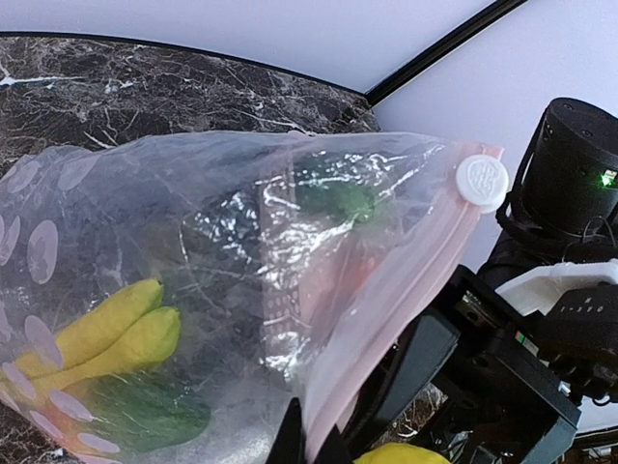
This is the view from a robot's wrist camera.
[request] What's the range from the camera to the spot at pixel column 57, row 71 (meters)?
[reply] 0.30
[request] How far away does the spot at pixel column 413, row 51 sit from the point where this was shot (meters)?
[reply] 0.69
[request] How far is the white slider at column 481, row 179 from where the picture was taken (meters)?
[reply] 0.07
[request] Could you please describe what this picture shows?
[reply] A translucent zip bag with pale dots, holding yellow and green items that look like produce, lies on a dark marbled surface beside black robotic equipment.
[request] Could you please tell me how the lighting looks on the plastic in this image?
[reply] Bright, with shiny glare spots.
